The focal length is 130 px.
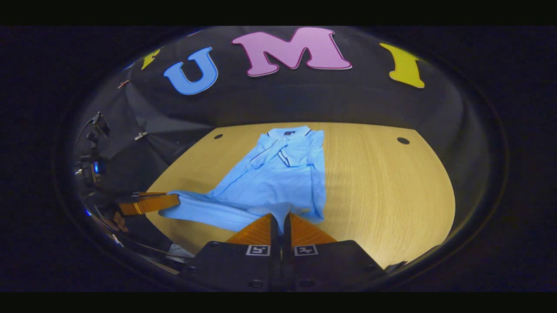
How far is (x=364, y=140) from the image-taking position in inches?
16.48

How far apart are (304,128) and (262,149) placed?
0.220m

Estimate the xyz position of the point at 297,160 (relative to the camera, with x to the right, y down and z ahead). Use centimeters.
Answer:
(5.9, -2.4, 41.0)

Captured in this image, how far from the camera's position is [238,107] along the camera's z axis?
1.917ft

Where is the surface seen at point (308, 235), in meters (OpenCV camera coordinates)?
(0.025, 0.065, 0.092)

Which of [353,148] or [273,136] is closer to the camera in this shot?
[353,148]

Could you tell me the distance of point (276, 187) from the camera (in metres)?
0.344

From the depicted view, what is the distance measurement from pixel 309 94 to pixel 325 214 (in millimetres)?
485

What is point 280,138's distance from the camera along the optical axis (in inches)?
20.88

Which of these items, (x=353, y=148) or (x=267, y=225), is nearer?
(x=267, y=225)

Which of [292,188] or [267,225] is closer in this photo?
[267,225]

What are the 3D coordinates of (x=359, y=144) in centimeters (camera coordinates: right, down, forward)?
(29.4, -9.1, 40.7)

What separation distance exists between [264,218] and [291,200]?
0.180 meters

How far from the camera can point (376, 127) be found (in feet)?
1.535

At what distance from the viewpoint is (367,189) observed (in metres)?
0.275

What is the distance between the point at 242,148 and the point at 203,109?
0.424 metres

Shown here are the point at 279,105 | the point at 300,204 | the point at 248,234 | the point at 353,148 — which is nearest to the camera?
the point at 248,234

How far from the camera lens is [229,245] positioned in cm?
6.9

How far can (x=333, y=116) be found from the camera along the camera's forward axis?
20.44 inches

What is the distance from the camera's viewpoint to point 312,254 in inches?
2.41

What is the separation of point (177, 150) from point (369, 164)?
45.35 inches

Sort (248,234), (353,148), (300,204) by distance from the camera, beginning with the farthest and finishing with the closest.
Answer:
1. (353,148)
2. (300,204)
3. (248,234)

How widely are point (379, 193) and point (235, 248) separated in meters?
0.342
